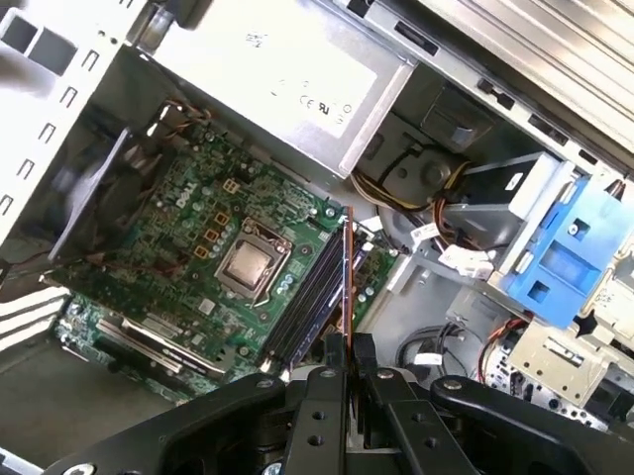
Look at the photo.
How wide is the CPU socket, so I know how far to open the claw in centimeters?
5.0 centimeters.
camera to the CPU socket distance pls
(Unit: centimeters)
36.8 centimeters.
